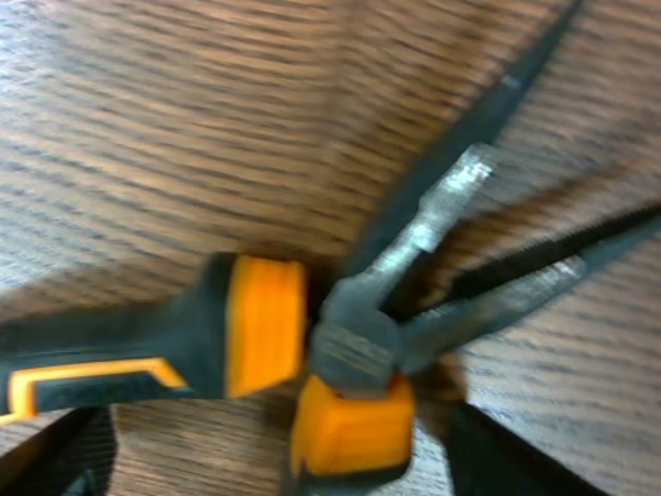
Need the vertical delta between the gripper's pointing axis and the pliers seen at column 210, row 344 in tool coordinates. (in mm) Answer: Up by 28 mm
Sideways distance, fingertips to the pliers seen at column 210, row 344 in mm? Answer: Left by 11 mm
How much distance separates the camera from the pliers seen at column 210, row 344 in mm? Answer: ~72 mm
